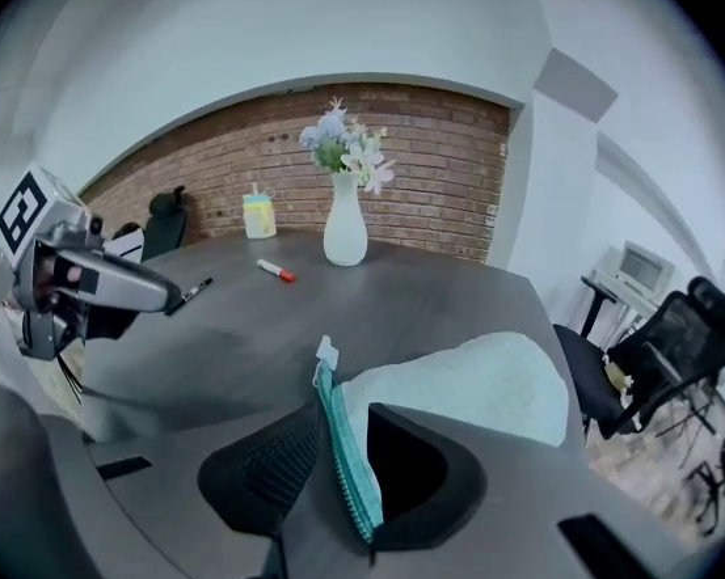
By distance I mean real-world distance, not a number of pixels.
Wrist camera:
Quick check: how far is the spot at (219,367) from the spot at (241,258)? approx 40.6 centimeters
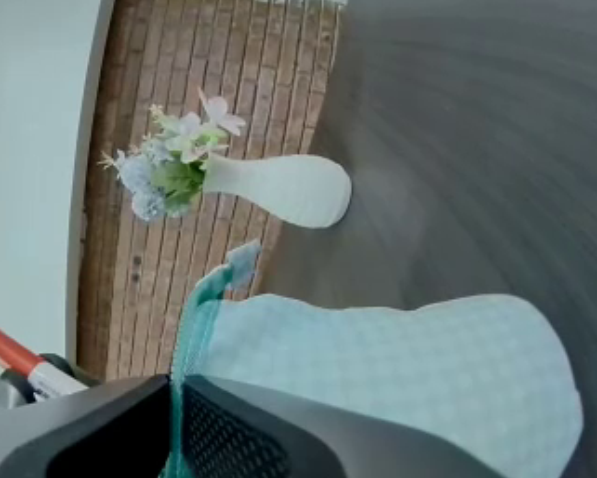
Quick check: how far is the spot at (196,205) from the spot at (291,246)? approx 44.9 centimeters
